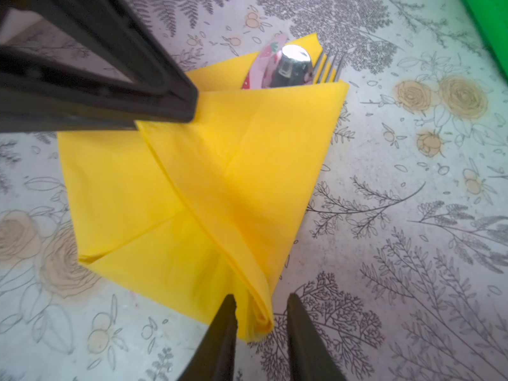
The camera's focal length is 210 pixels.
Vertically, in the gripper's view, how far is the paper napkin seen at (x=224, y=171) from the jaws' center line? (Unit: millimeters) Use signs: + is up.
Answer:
+47
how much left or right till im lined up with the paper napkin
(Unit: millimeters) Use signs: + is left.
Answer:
+16
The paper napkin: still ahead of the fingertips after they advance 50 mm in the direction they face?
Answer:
No.
